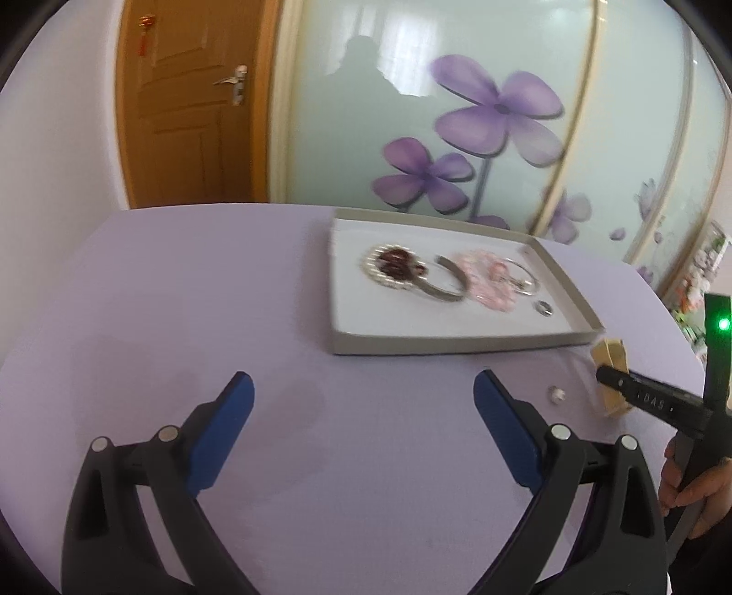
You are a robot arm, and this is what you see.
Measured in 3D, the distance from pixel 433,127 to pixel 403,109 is 88 mm.
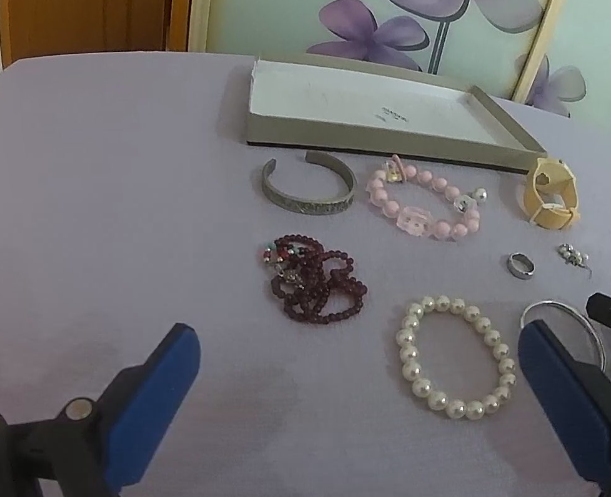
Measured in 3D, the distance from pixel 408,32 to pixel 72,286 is 845 mm.
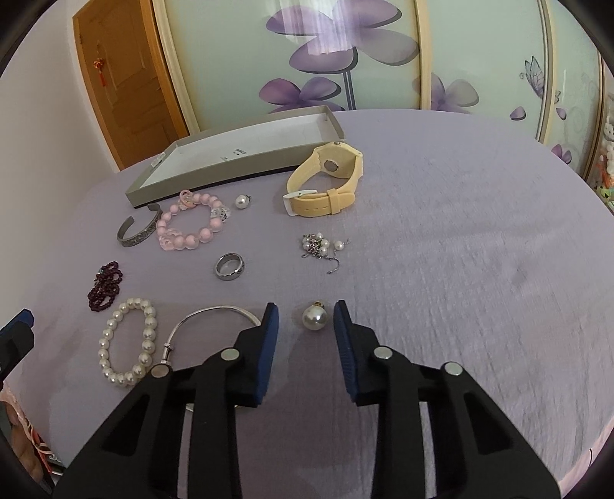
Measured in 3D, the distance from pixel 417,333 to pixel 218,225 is 172 mm.
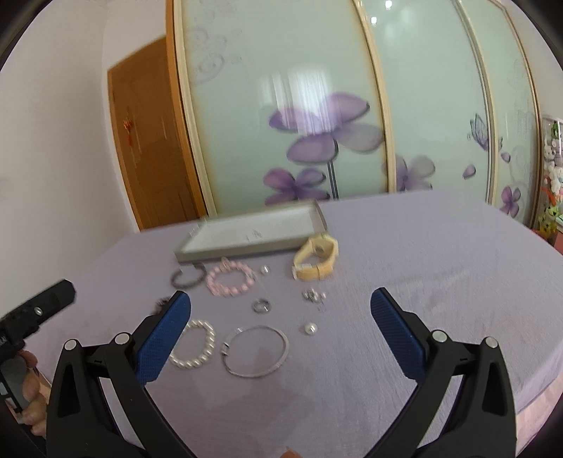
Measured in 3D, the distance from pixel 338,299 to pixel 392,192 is 814 mm.
